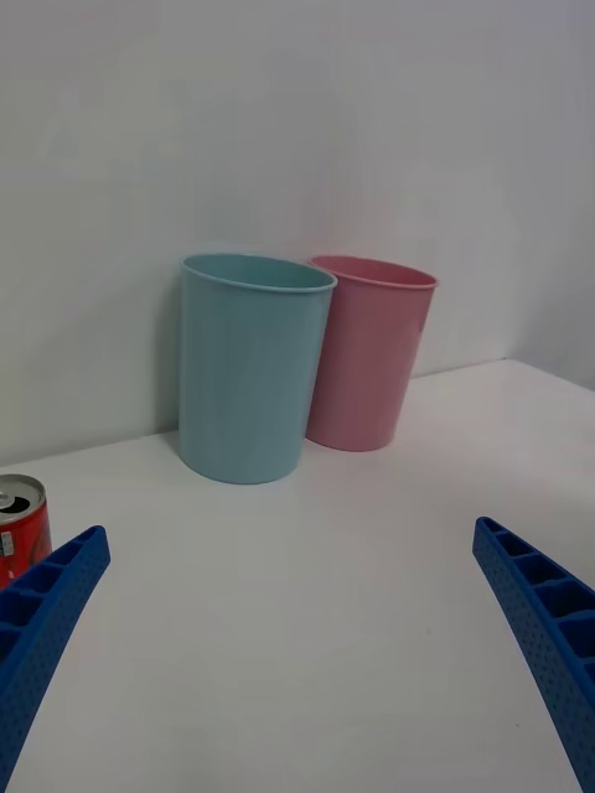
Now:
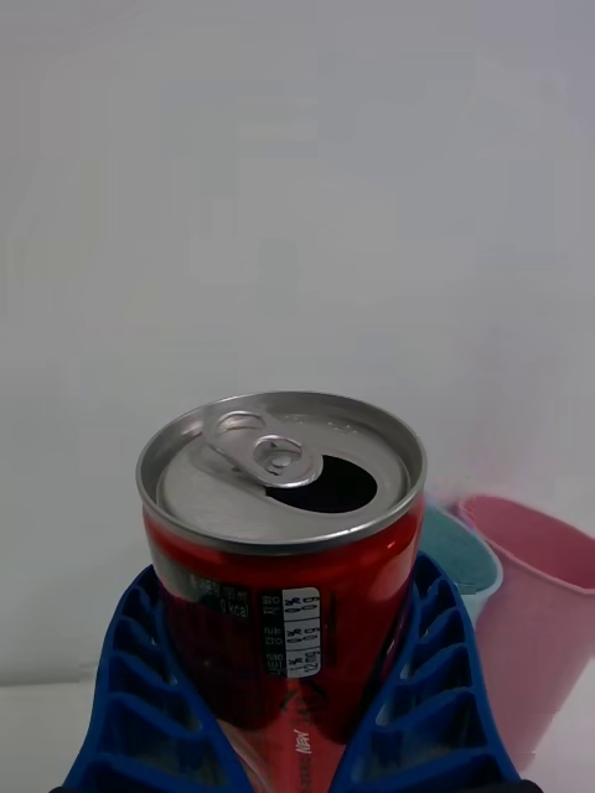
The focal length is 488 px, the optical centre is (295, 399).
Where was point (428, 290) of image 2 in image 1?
[243, 60]
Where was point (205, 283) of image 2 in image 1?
[39, 63]
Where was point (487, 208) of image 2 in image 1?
out of view
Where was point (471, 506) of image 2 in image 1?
[323, 262]
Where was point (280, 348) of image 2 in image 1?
[127, 127]
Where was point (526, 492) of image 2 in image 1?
[366, 248]
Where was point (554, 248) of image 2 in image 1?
[345, 10]
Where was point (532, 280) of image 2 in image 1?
[332, 45]
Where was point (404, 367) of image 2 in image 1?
[240, 138]
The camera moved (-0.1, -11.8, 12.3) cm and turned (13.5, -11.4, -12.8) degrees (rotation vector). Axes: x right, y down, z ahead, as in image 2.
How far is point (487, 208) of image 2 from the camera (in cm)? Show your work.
Same point in image 1: out of view, so can't triangulate
Estimated depth ≈ 42.3 cm
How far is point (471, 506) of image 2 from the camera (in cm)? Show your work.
Same point in image 1: (323, 262)
Lens distortion: small
Without the rotation = (323, 262) rotated by (-13.5, 11.4, 12.8) degrees = (437, 398)
Disparity in y = 398 − 506 = -108 px
Pixels from centre = 398 − 399 = -1 px
Depth = (focal length × move down − pixels from centre × move ahead) ÷ disparity = (488 × (-11.8) − (-1) × 12.3) ÷ (-108) = (-5758.4 − (-12.3)) ÷ (-108) = -5746.1 ÷ (-108) = 53.2 cm
